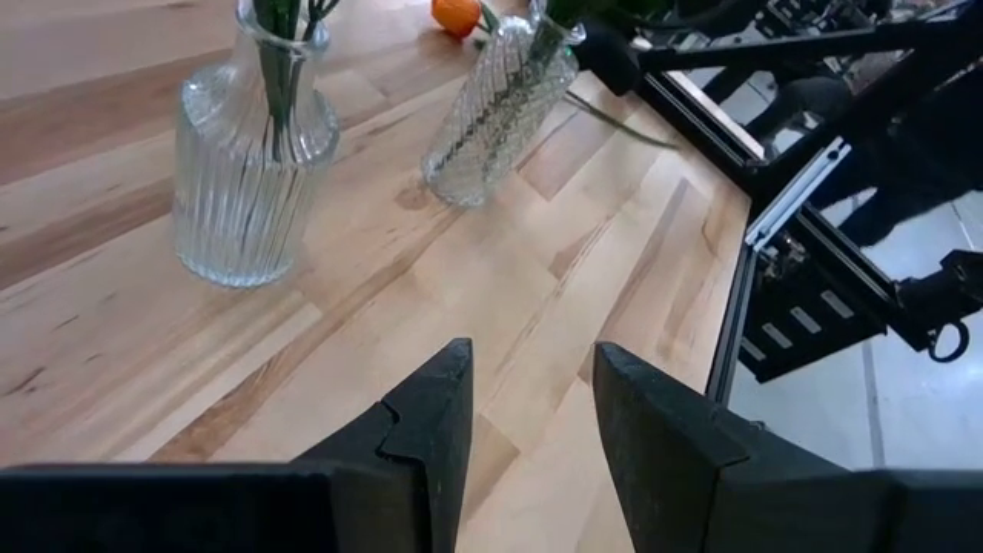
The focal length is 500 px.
Report the depth value at the vase @ [257, 122]. Answer: 18.1 centimeters
how far left right up down to get on the vase @ [257, 122] Answer: Left: 9.7 centimeters and up: 4.8 centimeters
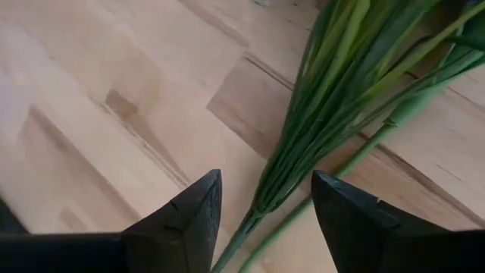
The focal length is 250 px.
Report the depth value at the stem @ [388, 128]. Answer: 11.1 centimeters
how far left right up down to get on the stem @ [388, 128] Answer: Right: 5.4 centimeters and up: 2.0 centimeters
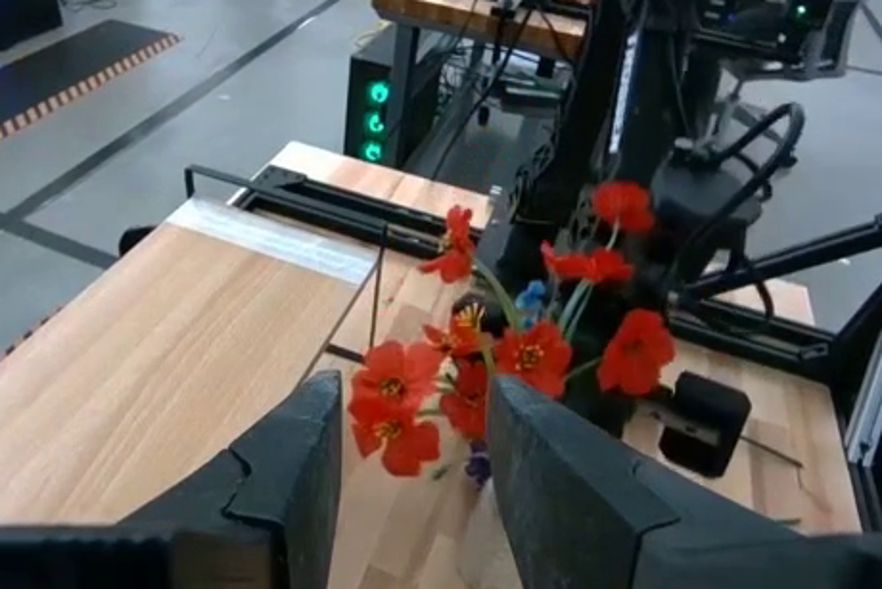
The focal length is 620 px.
Report the depth value at the orange bloom @ [641, 325]. Answer: 26.5 centimeters
